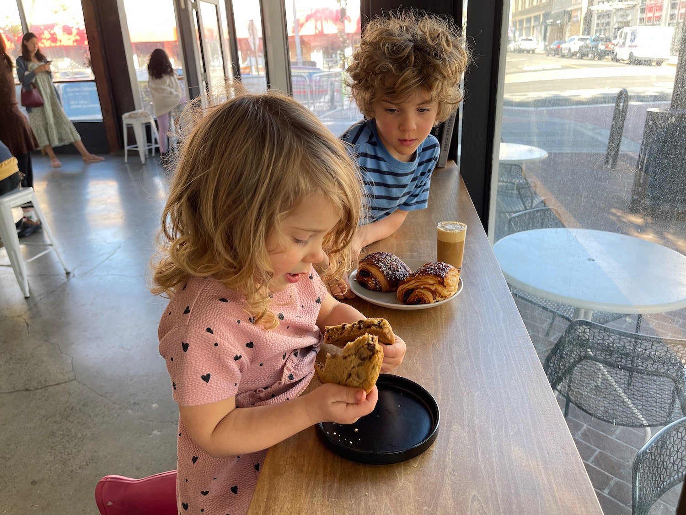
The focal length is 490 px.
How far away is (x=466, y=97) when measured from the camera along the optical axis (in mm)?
2496

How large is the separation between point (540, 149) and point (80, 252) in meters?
3.58

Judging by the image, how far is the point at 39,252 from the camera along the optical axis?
12.9 ft

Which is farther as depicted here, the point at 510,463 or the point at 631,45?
the point at 631,45

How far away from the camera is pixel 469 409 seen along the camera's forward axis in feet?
2.76

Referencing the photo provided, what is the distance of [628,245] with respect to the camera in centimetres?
107

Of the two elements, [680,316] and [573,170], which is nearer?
[680,316]

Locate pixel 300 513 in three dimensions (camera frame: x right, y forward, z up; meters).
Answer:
(-0.06, 0.66, -0.35)

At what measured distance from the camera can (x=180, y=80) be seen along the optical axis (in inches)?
266

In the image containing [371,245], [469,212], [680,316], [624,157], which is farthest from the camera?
[469,212]

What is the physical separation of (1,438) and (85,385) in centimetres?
39

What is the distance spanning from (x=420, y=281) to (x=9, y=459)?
6.10ft

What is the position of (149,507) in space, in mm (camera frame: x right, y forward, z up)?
(-429, 1091, -554)

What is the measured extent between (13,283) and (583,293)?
145 inches

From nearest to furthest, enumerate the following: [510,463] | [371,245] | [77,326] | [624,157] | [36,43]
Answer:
1. [510,463]
2. [624,157]
3. [371,245]
4. [77,326]
5. [36,43]

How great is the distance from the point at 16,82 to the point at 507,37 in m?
7.90

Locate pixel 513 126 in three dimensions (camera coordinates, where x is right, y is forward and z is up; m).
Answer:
(0.76, 2.18, 0.58)

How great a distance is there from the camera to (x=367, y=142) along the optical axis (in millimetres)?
1688

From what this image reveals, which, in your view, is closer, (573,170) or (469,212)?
(573,170)

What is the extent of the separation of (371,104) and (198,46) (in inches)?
157

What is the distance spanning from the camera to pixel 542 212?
5.65 feet

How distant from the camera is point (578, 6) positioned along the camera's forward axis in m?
1.33

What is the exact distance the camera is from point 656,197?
94cm
